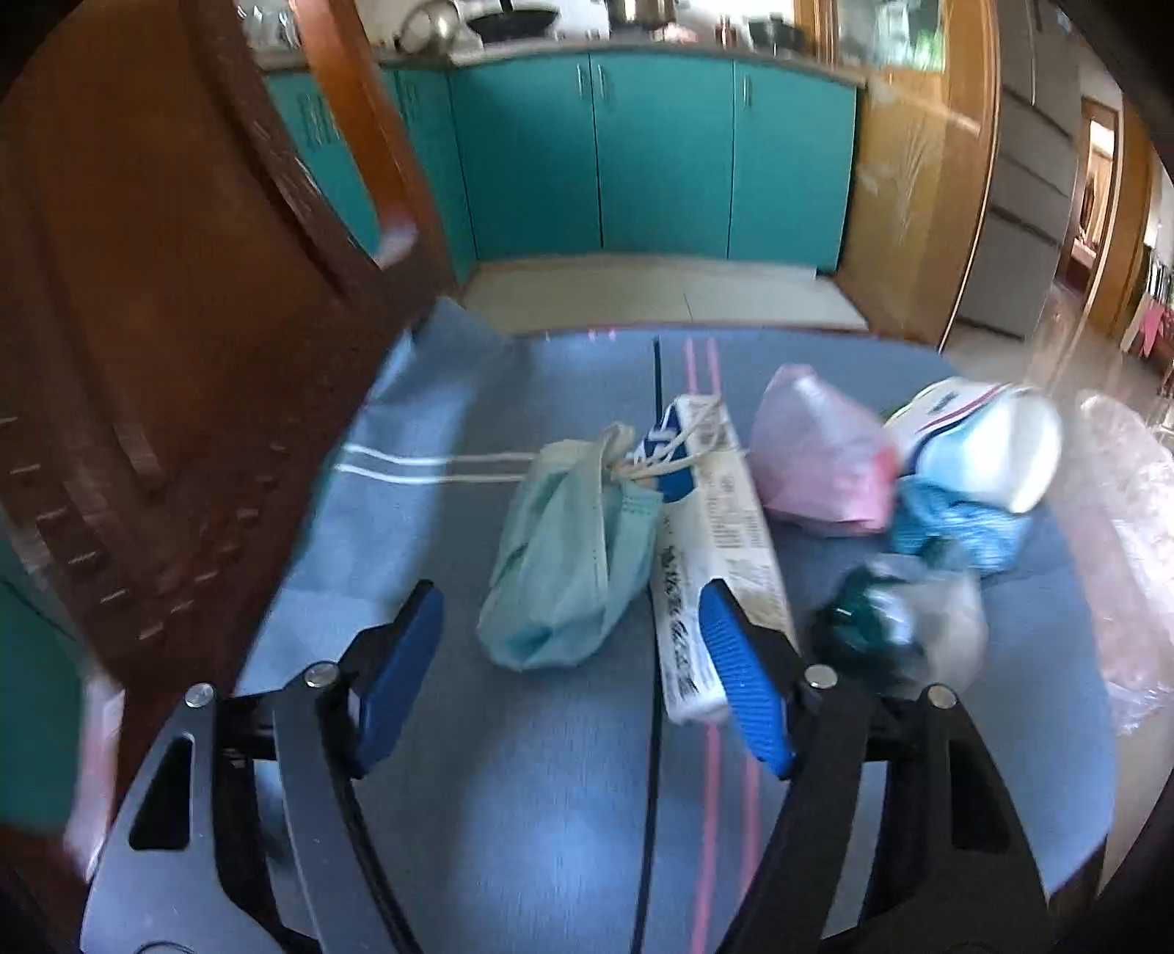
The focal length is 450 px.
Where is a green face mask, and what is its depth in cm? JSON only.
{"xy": [564, 579], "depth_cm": 13.1}
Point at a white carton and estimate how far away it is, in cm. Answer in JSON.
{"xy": [723, 557], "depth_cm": 13.8}
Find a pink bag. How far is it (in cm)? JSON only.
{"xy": [821, 454], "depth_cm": 14.2}
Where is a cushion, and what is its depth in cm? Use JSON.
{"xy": [513, 807], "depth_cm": 12.0}
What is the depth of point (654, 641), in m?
0.158
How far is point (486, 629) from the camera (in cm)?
13.1
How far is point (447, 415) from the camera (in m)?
0.258
